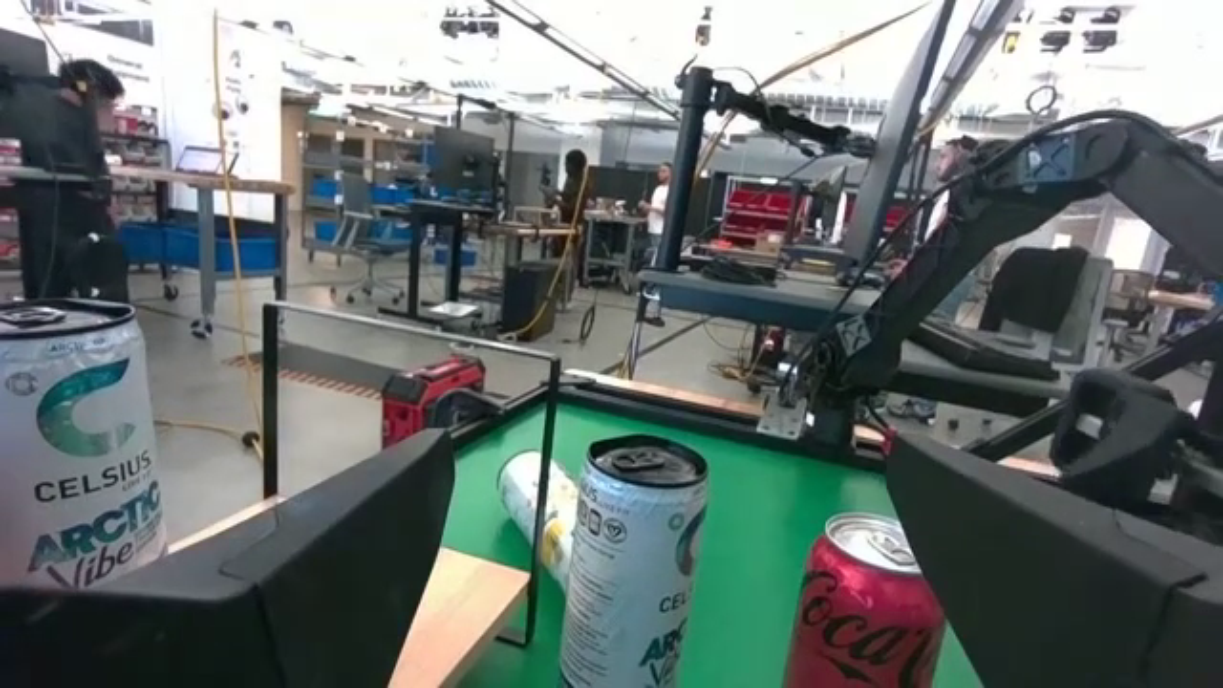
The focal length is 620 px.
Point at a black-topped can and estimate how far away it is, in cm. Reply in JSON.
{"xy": [643, 488], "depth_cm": 24.9}
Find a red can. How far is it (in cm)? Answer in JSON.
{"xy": [868, 620], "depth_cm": 26.2}
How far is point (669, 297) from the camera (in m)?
1.249
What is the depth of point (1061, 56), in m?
4.239
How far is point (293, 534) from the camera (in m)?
0.067
